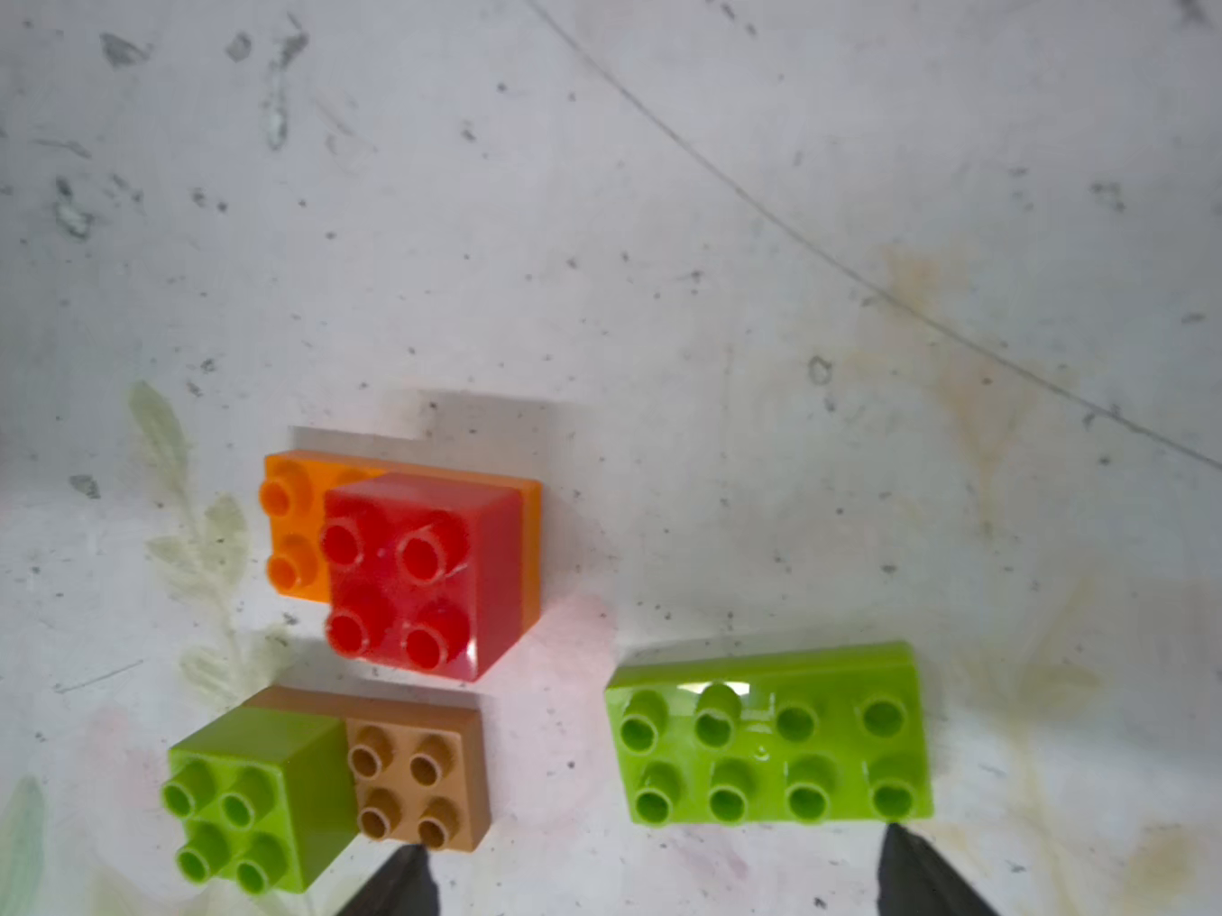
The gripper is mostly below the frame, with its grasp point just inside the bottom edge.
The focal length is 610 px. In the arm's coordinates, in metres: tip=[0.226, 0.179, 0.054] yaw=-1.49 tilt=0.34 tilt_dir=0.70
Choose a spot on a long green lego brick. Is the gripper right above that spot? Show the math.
Long green lego brick: at (779, 737)
Where the gripper would land: (689, 758)
Error right in the picture ≈ 0.019 m
Error up in the picture ≈ 0.008 m
Picture right, in the arm's axes = (cos(yaw), sin(yaw)) = (cos(-1.49), sin(-1.49)) = (0.081, -0.997)
Picture up, in the arm's axes = (-sin(yaw), cos(yaw)) = (0.997, 0.081)
Move = error right × picture right + error up × picture up = 0.019 × (0.081, -0.997) + 0.008 × (0.997, 0.081) = (0.010, -0.018) m
Goal = tip + move = (0.226, 0.179) + (0.010, -0.018) = (0.236, 0.161) m
Length of the move = √(0.010² + (-0.018)²) = 0.021 m
Lined up (within 0.02 m)? 0.021 ≥ 0.02, so no
